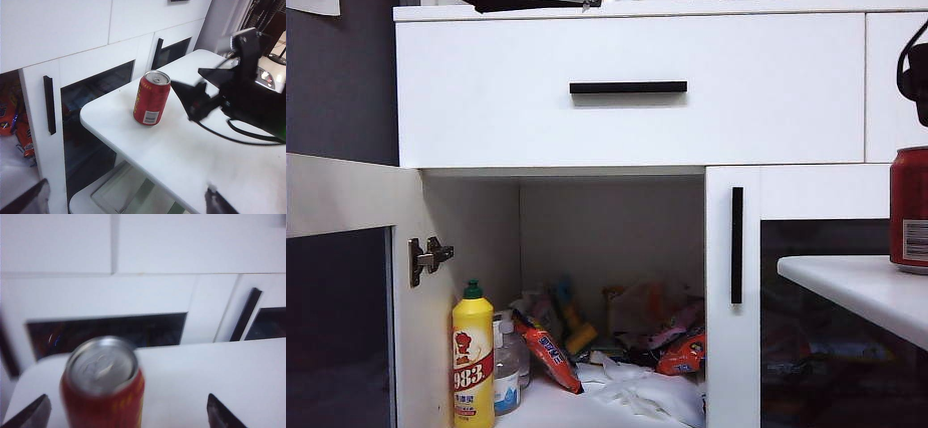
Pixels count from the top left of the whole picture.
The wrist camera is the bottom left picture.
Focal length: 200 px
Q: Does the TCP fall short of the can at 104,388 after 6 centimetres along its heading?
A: No
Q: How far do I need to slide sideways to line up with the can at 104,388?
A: 2 centimetres to the left
